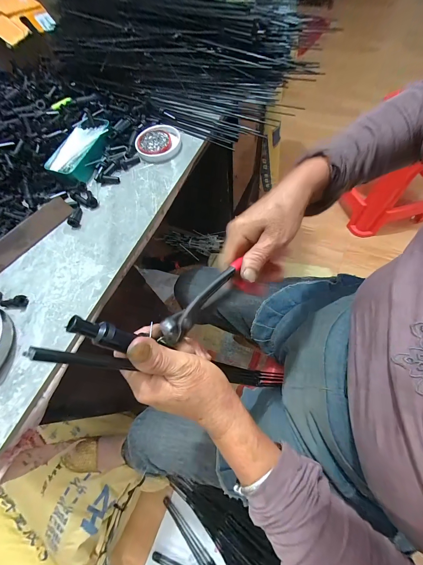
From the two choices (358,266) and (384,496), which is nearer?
(384,496)

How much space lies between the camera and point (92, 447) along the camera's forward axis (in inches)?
29.67

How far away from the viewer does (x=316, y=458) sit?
33.7cm

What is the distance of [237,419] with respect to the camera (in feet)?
0.68

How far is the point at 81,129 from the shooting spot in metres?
0.50

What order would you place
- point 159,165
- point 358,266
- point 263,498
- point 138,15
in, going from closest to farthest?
1. point 263,498
2. point 159,165
3. point 138,15
4. point 358,266

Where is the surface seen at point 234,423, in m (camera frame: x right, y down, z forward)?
(0.020, 0.121, 0.206)

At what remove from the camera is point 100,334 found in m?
0.18

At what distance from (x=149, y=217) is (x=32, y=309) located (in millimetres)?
232

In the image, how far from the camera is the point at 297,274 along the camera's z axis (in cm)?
121.8

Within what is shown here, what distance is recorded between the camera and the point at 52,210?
1.394ft

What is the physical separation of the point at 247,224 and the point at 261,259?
3.8cm

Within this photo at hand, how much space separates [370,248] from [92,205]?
1338mm

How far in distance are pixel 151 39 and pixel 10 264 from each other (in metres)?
0.56

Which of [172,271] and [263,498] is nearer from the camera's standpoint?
[263,498]

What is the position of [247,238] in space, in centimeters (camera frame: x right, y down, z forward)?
(3.8, -4.6, 25.0)

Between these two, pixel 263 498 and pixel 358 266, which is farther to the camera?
pixel 358 266

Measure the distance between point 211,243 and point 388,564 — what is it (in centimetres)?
114.9

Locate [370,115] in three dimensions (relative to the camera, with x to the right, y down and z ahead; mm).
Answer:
(185, -195, 278)

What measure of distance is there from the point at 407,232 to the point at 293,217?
1.44m

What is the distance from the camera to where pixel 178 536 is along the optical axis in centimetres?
83.4

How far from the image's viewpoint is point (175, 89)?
0.55 m

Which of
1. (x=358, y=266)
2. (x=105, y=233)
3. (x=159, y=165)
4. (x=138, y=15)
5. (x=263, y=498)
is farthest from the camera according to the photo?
(x=358, y=266)
